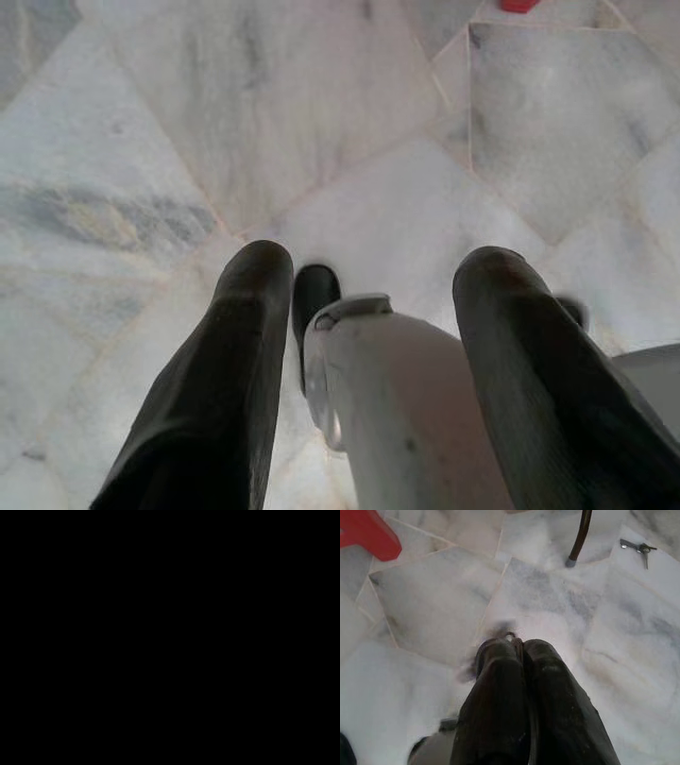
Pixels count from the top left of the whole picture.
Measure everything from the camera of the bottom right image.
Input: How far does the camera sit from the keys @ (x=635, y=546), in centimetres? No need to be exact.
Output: Estimated at 72 cm.
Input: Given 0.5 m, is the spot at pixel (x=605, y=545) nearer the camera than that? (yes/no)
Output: no
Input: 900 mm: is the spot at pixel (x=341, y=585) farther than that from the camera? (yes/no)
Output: no
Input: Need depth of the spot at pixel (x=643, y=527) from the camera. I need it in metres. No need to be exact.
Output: Approximately 0.73 m.
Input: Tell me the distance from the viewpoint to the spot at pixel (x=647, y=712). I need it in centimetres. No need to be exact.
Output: Looks like 69 cm.
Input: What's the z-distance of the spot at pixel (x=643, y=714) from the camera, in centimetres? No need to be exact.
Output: 69 cm from the camera.
